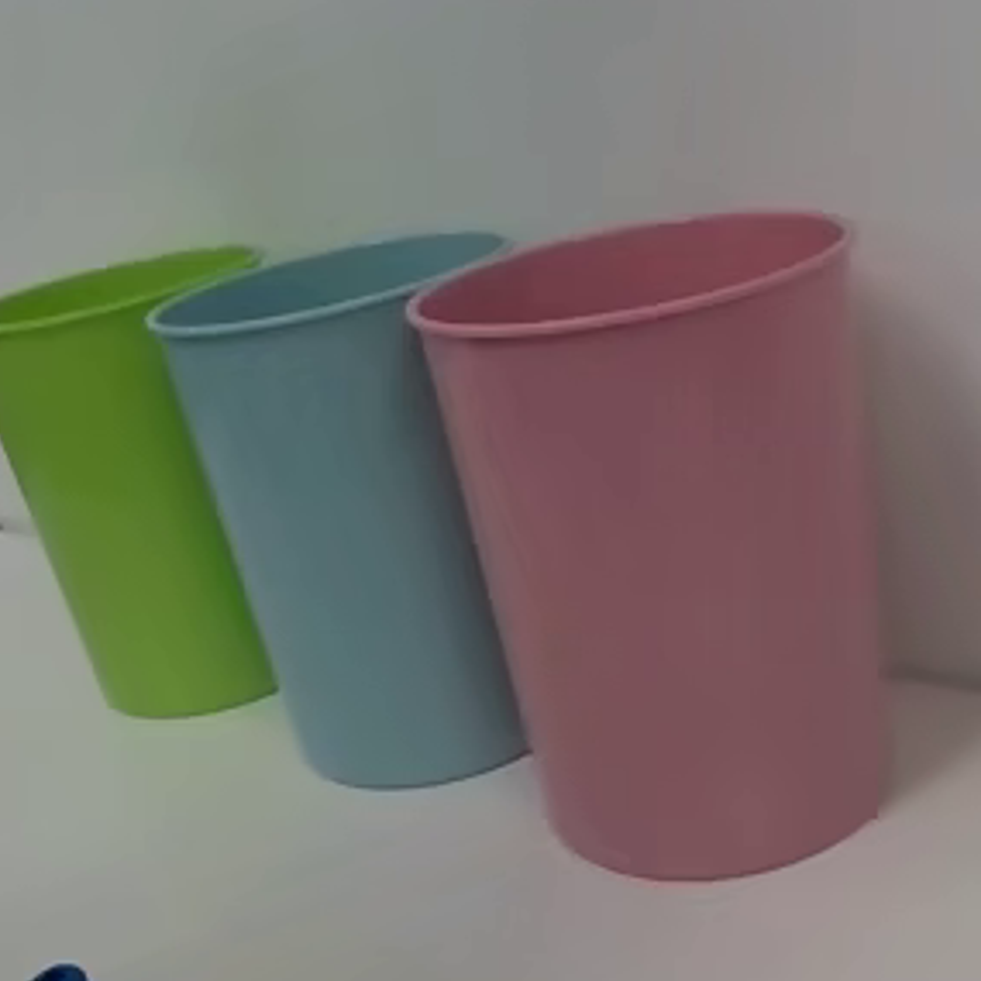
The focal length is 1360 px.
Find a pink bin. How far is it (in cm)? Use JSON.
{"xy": [669, 497], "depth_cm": 45.1}
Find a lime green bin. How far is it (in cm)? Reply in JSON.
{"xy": [87, 418], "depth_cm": 66.0}
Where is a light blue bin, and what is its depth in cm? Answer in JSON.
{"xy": [325, 449], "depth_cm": 54.9}
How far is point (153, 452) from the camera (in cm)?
66.9
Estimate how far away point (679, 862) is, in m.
0.518
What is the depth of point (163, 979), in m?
0.524
